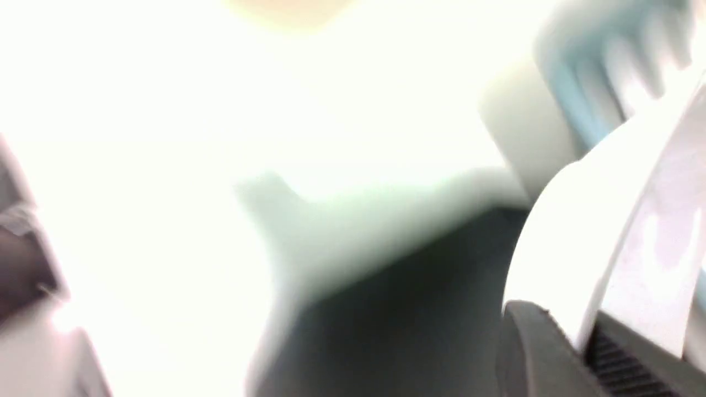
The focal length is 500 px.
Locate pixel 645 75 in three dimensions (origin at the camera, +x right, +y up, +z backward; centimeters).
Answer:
(20.0, 8.8, -34.3)

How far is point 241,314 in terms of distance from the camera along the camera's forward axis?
0.386 metres

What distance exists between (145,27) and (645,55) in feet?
1.348

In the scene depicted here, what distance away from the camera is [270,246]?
39.3cm

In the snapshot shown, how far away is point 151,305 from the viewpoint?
0.400m

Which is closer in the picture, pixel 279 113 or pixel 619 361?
pixel 619 361

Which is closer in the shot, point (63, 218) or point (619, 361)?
point (619, 361)

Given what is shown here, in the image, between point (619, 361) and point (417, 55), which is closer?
point (619, 361)

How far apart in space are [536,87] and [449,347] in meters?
0.201

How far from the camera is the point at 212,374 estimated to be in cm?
38.1

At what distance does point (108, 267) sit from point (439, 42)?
1.061 feet

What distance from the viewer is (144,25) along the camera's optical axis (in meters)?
0.460

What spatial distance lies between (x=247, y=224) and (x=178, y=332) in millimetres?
99

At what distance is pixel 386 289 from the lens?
36.7 centimetres

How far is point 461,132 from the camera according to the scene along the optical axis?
1.245 ft

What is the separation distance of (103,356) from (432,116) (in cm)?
31.7

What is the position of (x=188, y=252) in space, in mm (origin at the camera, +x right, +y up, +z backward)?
(-132, -39, -404)

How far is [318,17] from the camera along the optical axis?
42.1 cm

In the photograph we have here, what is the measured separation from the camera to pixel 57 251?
1.379 ft

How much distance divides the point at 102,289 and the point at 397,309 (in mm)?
241

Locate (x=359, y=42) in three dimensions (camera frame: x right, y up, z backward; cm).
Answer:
(0.6, 13.3, -41.1)
